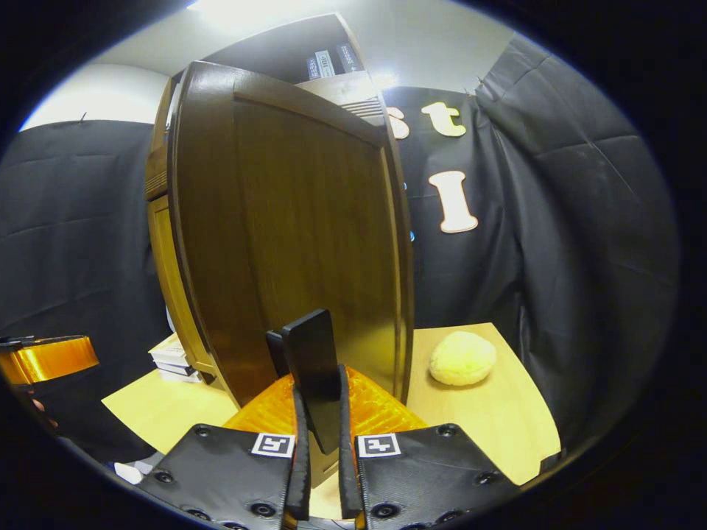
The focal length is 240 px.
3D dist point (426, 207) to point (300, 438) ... 100 cm
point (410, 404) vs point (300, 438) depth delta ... 38 cm
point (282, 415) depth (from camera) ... 8 cm
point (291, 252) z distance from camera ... 15 cm
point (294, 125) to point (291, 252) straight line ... 12 cm
